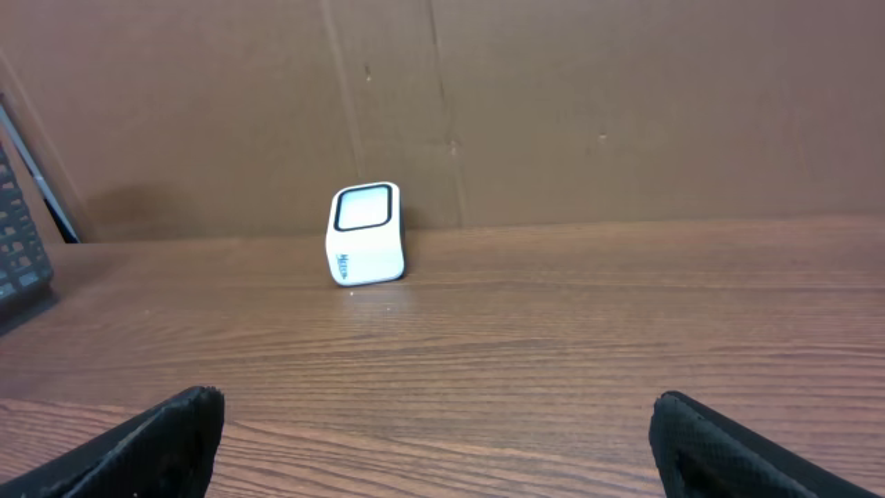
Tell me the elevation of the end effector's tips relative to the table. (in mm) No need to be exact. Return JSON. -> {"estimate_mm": 185}
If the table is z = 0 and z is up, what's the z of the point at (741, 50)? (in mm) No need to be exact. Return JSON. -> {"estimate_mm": 195}
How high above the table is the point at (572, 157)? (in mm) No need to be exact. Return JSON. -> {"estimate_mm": 91}
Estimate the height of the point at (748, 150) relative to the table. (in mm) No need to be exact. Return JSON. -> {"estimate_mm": 84}
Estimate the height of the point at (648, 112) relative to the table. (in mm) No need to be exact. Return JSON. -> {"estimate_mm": 139}
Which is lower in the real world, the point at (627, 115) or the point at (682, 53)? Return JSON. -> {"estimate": "point at (627, 115)"}
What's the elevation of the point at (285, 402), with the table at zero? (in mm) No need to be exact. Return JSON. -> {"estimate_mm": 0}
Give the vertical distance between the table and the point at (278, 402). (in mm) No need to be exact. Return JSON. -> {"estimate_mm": 0}
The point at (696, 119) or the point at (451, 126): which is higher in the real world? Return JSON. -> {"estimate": "point at (451, 126)"}
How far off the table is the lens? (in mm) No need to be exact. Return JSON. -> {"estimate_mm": 256}
